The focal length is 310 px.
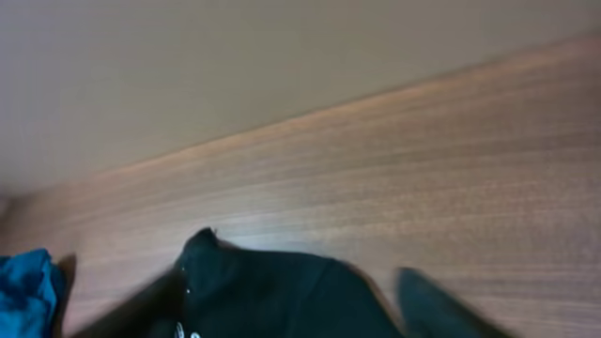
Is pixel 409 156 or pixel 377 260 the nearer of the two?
pixel 377 260

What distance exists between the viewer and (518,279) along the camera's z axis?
23.8cm

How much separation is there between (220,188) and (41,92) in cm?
27.6

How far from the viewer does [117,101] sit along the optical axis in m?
0.427

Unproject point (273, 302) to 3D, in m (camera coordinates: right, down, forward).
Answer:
(-0.024, 0.136, 0.306)

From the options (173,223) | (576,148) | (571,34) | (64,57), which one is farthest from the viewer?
(173,223)

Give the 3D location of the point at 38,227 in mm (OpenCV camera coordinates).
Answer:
(-560, 129, 653)

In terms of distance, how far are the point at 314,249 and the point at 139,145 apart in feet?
1.245

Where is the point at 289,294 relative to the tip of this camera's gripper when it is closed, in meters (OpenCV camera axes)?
(-0.008, 0.092, 0.212)

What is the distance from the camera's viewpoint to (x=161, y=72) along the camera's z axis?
37.2 cm

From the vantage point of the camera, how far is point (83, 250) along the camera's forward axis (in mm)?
538

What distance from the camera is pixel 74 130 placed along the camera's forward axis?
498 mm

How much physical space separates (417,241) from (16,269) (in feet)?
1.992

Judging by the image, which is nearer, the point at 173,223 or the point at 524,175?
the point at 524,175

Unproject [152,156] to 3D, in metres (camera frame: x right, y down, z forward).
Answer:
(-0.269, -0.022, 0.563)

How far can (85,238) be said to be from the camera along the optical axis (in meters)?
0.552

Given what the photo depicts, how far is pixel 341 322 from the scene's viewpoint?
27.8 cm

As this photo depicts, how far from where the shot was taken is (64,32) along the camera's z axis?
0.324m

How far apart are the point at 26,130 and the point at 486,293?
684 mm

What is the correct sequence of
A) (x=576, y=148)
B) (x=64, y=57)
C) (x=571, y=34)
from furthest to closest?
1. (x=64, y=57)
2. (x=571, y=34)
3. (x=576, y=148)

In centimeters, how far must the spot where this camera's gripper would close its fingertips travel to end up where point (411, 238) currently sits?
22.5

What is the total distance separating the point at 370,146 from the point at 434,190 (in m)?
0.088

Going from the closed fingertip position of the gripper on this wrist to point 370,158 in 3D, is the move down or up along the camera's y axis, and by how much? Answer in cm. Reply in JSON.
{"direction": "up", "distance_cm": 4.6}

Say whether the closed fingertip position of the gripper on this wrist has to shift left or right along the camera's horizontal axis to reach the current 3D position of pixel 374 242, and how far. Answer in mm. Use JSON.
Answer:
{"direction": "right", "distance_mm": 77}

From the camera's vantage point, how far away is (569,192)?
0.247 metres

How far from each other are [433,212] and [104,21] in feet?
1.251

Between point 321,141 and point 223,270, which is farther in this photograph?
point 321,141
